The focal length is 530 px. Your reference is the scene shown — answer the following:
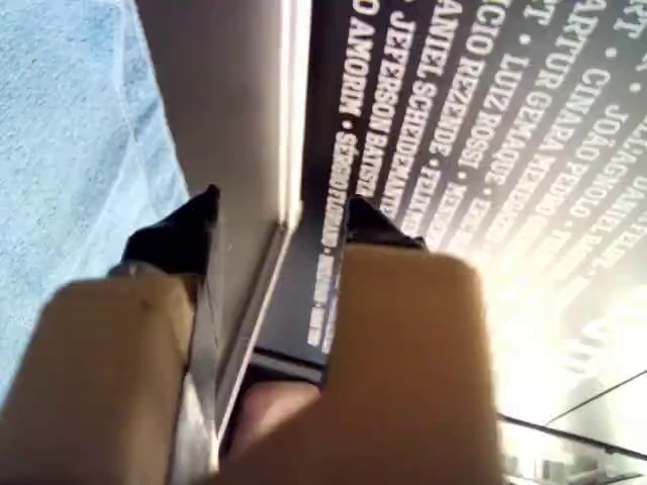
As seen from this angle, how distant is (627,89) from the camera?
22.11 inches

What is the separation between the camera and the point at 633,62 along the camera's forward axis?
0.535 metres

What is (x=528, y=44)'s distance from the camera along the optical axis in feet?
1.817

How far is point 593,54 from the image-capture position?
1.772 ft

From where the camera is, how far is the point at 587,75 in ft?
1.847

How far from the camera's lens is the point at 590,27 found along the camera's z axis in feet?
1.703

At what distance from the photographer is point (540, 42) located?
548 mm
